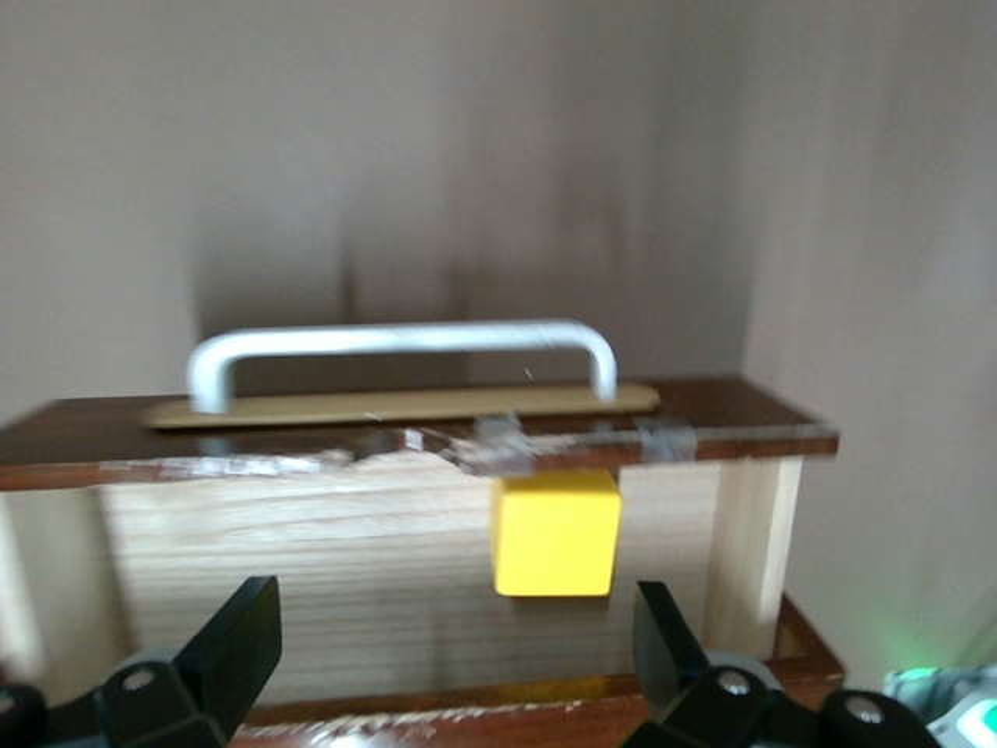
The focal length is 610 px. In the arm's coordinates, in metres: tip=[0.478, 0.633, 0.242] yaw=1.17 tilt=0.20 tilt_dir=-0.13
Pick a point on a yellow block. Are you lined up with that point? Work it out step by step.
Yellow block: pixel (556, 535)
Spot straight below the gripper: (460, 353)
Error right in the picture: about 0.041 m
Error up in the picture: about -0.040 m
Picture right, in the arm's axes = (cos(yaw), sin(yaw)) = (cos(1.17), sin(1.17)) = (0.390, 0.921)
Picture up, in the arm's axes = (-sin(yaw), cos(yaw)) = (-0.921, 0.390)
Move = error right * picture right + error up * picture up = 0.041 * (0.390, 0.921) + (-0.040) * (-0.921, 0.390) = (0.053, 0.022) m
Target = tip + move = (0.478, 0.633) + (0.053, 0.022) = (0.531, 0.655) m
Distance to move = sqrt(0.053^2 + 0.022^2) = 0.057 m
Lined up (within 0.02 m)? 0.057 >= 0.02, so no
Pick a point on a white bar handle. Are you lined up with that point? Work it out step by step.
White bar handle: pixel (402, 340)
Spot straight below the gripper: (460, 353)
Error right in the picture: about -0.022 m
Error up in the picture: about 0.047 m
Picture right, in the arm's axes = (cos(yaw), sin(yaw)) = (cos(1.17), sin(1.17)) = (0.390, 0.921)
Picture up, in the arm's axes = (-sin(yaw), cos(yaw)) = (-0.921, 0.390)
Move = error right * picture right + error up * picture up = -0.022 * (0.390, 0.921) + 0.047 * (-0.921, 0.390) = (-0.052, -0.002) m
Target = tip + move = (0.478, 0.633) + (-0.052, -0.002) = (0.426, 0.631) m
Distance to move = sqrt((-0.052)^2 + (-0.002)^2) = 0.052 m
Lined up (within 0.02 m)? 0.052 >= 0.02, so no
